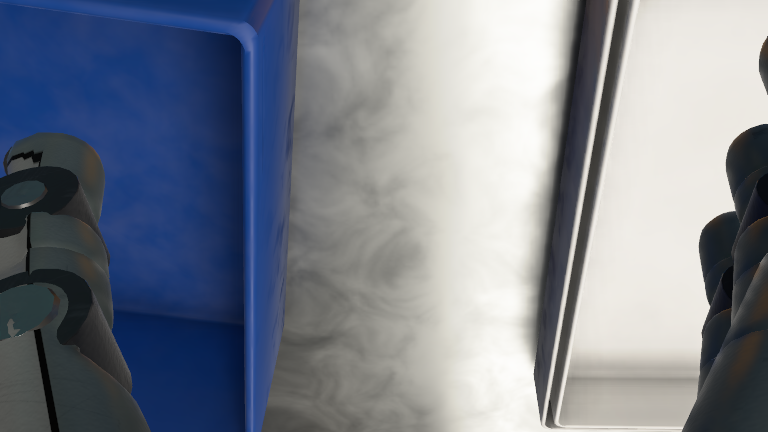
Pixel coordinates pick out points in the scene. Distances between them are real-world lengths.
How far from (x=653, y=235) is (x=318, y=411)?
38.5 centimetres

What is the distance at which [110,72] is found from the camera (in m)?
0.456

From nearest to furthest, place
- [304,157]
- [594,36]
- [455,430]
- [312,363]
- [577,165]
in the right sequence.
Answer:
[594,36]
[577,165]
[304,157]
[312,363]
[455,430]

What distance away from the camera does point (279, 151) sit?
16.43 inches

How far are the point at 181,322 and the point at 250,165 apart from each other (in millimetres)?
315

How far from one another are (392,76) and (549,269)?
0.694 feet

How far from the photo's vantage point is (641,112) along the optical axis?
456 millimetres

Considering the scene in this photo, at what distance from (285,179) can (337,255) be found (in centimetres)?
11.4

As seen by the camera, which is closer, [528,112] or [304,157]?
[528,112]

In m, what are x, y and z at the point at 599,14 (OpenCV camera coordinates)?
(0.122, -0.114, 0.380)

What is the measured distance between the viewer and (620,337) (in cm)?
60.0

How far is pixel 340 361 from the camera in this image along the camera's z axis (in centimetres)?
65.4

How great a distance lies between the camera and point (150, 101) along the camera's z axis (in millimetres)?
469

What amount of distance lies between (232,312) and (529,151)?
0.299 metres

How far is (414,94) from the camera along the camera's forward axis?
464mm

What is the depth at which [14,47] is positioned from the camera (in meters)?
0.448

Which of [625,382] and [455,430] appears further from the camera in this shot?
[455,430]

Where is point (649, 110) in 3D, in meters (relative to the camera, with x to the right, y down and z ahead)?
(0.179, -0.071, 0.454)

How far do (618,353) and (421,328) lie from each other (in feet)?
0.594

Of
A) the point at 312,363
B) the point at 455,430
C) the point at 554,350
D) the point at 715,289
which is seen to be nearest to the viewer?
the point at 715,289

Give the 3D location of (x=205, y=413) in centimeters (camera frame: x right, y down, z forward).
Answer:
(-14.3, 15.8, 53.7)

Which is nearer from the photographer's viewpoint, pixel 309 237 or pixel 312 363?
pixel 309 237

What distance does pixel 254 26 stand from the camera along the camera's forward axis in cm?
29.4
